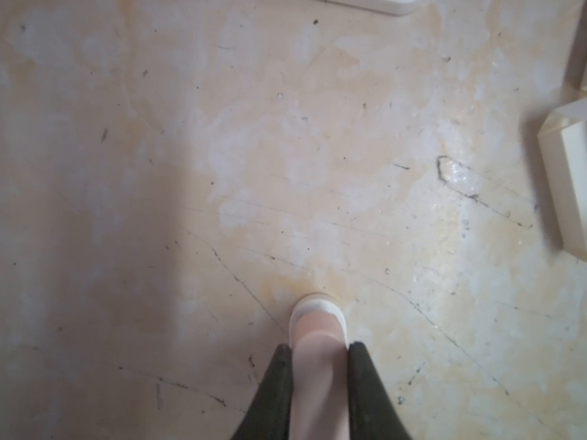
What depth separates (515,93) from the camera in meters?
0.109

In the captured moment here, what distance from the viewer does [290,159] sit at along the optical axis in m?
0.122

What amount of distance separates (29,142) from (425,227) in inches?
7.70

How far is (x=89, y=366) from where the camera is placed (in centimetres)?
14.0

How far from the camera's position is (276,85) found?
0.395 ft

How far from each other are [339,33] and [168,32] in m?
0.081

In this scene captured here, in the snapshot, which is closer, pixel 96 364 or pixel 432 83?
pixel 432 83

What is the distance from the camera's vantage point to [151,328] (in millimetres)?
135

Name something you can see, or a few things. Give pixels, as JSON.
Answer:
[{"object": "pink stapler", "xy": [317, 323]}]

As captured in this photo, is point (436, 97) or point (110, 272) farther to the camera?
point (110, 272)

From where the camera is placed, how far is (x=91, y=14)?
126mm

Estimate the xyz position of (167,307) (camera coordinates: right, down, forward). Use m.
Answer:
(-0.062, 0.041, 0.134)

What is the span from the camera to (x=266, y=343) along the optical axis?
0.427 ft

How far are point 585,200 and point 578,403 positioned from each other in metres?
0.100

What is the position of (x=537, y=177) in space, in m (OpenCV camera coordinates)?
(0.121, -0.020, 0.111)

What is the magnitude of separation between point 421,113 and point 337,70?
1.76 inches

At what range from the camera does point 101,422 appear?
14.1 cm
